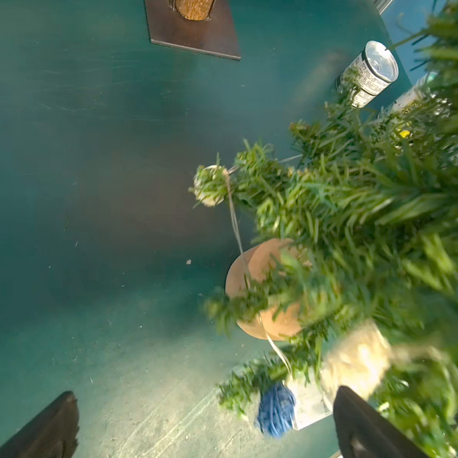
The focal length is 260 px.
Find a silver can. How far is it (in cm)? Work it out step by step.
Position in the image: (375, 67)
Edge pixels: (354, 60), (383, 90)
Size in pixels = √((383 − 354)² + (90 − 60)²) = 42 px
Actual size ≈ 6.8 cm
Distance = focal length × actual size / size in pixels = 260 × 6.8 / 42 = 42.1 cm
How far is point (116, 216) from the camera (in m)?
0.279
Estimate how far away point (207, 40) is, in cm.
37.8
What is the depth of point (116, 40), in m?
0.328
